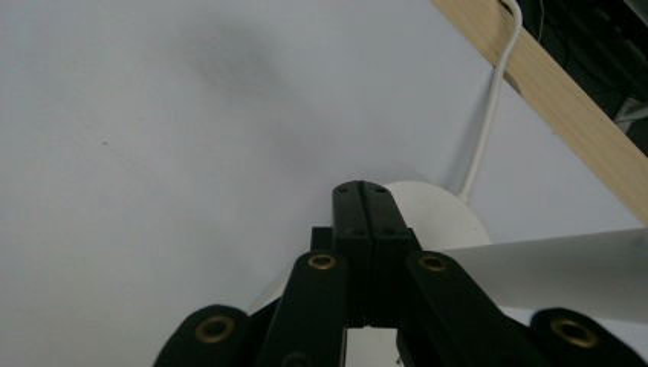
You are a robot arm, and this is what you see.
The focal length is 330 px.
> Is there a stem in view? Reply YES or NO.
YES
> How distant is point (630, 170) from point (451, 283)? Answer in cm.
30.9 centimeters
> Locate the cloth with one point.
I can't tell, because I don't see any cloth.
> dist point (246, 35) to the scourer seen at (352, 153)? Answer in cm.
I can't answer that: there isn't a scourer in the photo.
